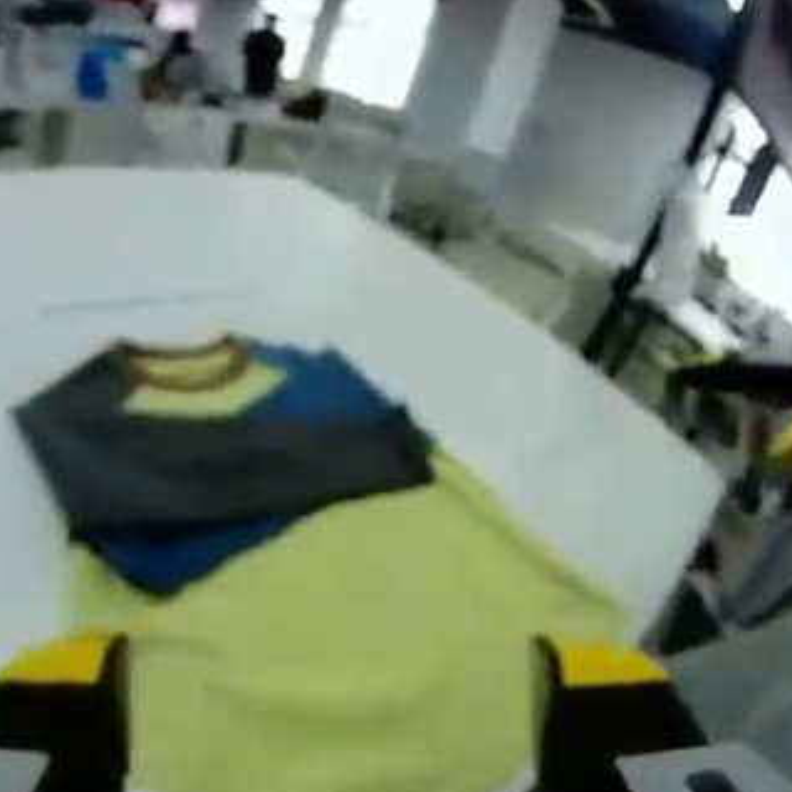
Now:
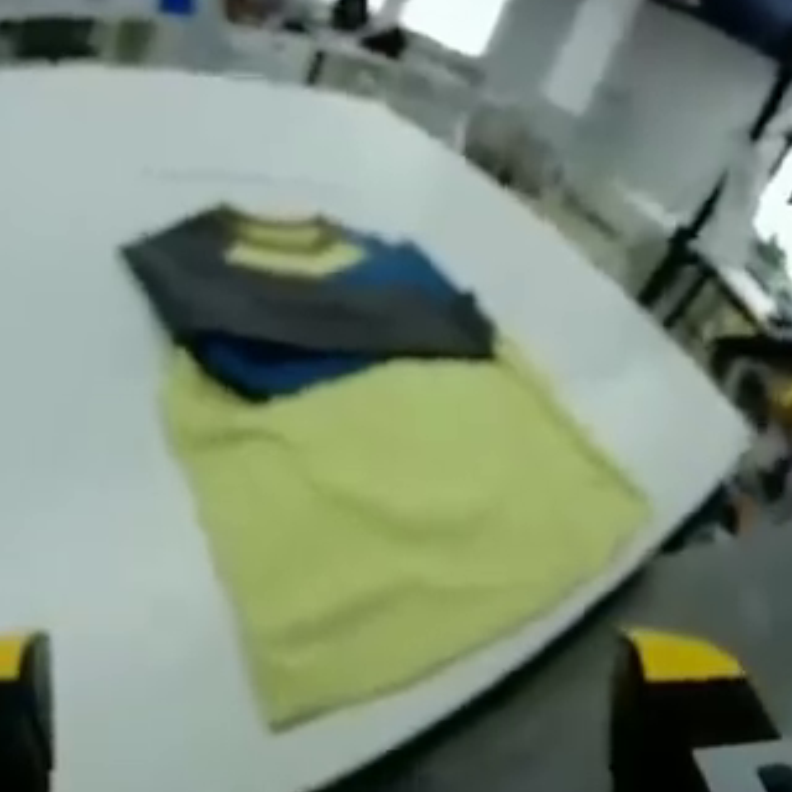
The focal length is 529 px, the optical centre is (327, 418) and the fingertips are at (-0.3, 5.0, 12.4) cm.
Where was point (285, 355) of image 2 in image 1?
[193, 531]
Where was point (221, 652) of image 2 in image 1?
out of view
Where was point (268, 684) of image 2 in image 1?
out of view
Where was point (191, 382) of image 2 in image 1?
[93, 580]
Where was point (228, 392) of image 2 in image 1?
[132, 589]
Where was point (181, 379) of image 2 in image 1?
[82, 576]
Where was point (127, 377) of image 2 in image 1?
[25, 572]
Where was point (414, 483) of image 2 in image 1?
[351, 664]
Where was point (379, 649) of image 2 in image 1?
out of view
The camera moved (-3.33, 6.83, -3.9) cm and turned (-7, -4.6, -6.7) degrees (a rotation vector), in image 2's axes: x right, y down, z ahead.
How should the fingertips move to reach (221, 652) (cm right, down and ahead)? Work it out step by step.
Same point in image 1: out of view, so can't triangulate
Depth by eye ~ 22.5 cm
Right of the camera ~ -4.9 cm
Down from the camera ~ 10.9 cm
Offset = (right, down, depth) - fingertips = (-4.9, 10.9, 22.5) - (-0.3, 5.0, 12.4) = (-4.6, 5.9, 10.1) cm
Is that point where the fingertips would close? no
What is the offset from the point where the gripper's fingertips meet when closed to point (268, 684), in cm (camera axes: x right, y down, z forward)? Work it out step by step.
Same point in image 1: out of view, so can't triangulate
Depth by eye ~ 22.0 cm
Right of the camera ~ -2.7 cm
Down from the camera ~ 12.2 cm
Offset = (right, down, depth) - fingertips = (-2.7, 12.2, 22.0) - (-0.3, 5.0, 12.4) = (-2.4, 7.2, 9.6) cm
Is that point where the fingertips would close? no
